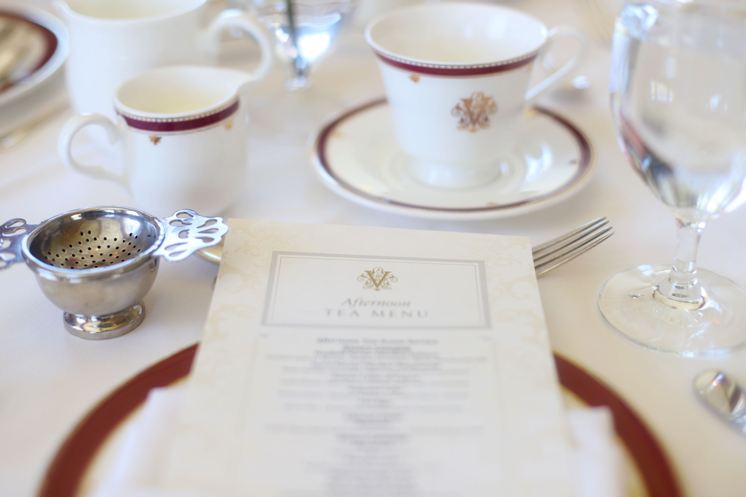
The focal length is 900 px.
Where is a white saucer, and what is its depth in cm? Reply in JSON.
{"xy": [393, 189], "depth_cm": 47.2}
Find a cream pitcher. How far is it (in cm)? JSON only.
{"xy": [174, 137], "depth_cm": 43.0}
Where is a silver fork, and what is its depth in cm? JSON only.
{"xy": [570, 245], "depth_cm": 41.9}
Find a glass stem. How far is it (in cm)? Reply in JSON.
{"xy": [684, 266], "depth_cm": 39.2}
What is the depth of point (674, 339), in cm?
37.7
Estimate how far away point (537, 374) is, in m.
0.340
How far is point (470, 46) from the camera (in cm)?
51.0
